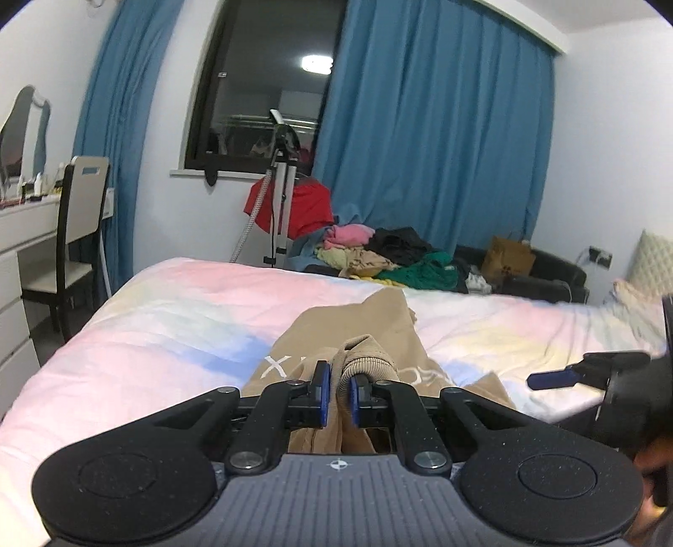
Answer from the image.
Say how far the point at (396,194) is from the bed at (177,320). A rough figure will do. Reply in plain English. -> Somewhere around 5 feet.
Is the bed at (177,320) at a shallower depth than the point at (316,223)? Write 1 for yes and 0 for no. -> 1
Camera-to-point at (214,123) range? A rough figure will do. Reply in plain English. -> The camera is 5 feet from the point at (214,123).
